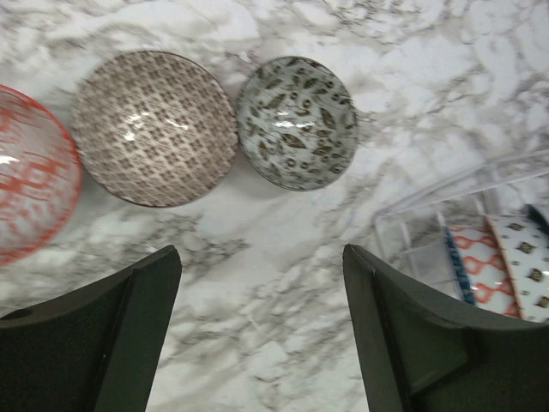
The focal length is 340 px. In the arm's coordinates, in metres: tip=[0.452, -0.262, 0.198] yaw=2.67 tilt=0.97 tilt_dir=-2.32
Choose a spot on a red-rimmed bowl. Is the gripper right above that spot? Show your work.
Red-rimmed bowl: pixel (40, 169)
Where the gripper would land: (198, 238)
Error right in the image: about -0.123 m
Error up in the image: about 0.055 m
Image right, in the arm's axes = (cos(yaw), sin(yaw)) = (cos(2.67), sin(2.67)) = (-0.891, 0.454)
Image up, in the arm's axes = (-sin(yaw), cos(yaw)) = (-0.454, -0.891)
Move = error right * image right + error up * image up = -0.123 * (-0.891, 0.454) + 0.055 * (-0.454, -0.891) = (0.085, -0.105) m
New position = tip + move = (0.452, -0.262) + (0.085, -0.105) = (0.537, -0.367) m
Distance to move = sqrt(0.085^2 + (-0.105)^2) = 0.135 m
Lined up (within 0.02 m)? 0.135 >= 0.02, so no
